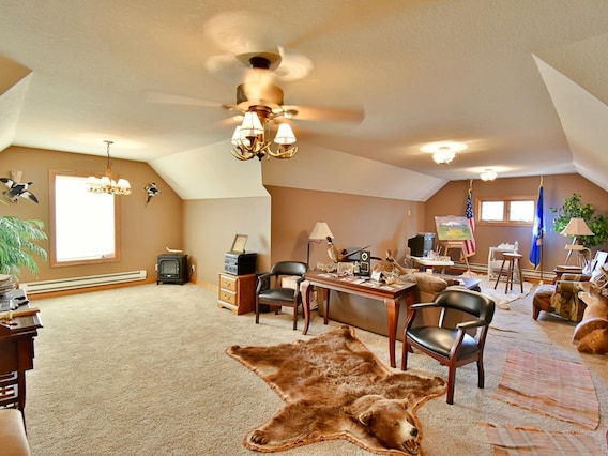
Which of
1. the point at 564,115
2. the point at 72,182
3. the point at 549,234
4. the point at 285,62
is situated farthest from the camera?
the point at 549,234

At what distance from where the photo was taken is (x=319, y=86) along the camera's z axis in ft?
7.94

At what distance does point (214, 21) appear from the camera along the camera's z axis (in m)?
1.63

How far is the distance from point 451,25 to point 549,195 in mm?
7148

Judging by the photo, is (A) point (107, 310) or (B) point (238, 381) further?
(A) point (107, 310)

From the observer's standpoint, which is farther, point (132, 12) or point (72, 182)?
point (72, 182)

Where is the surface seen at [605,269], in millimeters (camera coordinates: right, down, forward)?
(4131, 566, 4120)

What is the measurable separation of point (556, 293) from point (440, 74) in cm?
399

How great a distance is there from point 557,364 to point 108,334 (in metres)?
5.05

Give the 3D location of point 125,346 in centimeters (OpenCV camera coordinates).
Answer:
(-199, 132, 359)

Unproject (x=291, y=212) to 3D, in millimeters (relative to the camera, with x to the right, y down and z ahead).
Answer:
(-200, -261, 5326)

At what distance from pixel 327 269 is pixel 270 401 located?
6.53 ft

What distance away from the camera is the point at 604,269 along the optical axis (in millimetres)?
4132

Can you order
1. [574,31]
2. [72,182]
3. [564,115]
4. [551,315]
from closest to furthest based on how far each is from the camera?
[574,31] < [564,115] < [551,315] < [72,182]

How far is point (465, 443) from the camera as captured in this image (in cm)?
200

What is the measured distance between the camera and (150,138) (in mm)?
4395

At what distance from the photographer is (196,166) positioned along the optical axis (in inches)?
216

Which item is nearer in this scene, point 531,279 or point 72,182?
point 72,182

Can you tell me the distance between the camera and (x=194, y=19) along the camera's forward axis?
1.61 meters

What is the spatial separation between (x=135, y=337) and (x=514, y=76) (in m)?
4.53

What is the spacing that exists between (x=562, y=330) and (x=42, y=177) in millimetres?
8230

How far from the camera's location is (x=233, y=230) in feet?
18.9

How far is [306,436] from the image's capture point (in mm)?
2082
